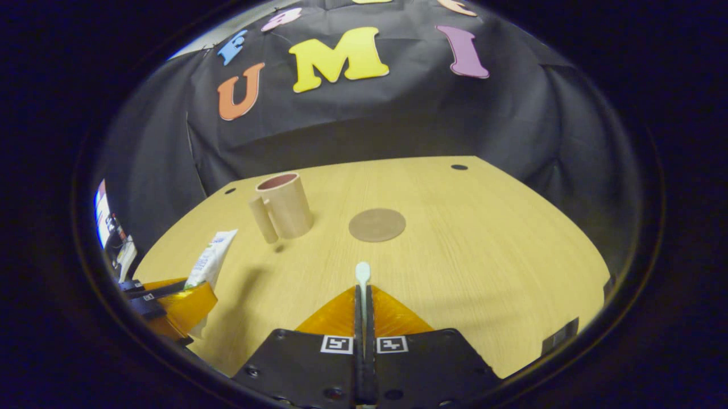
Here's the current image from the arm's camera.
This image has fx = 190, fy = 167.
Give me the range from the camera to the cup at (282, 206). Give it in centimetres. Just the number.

26.5

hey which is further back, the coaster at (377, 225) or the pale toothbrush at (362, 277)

coaster

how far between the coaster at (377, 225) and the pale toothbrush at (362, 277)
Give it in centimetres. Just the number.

16.3

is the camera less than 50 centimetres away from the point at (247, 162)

No

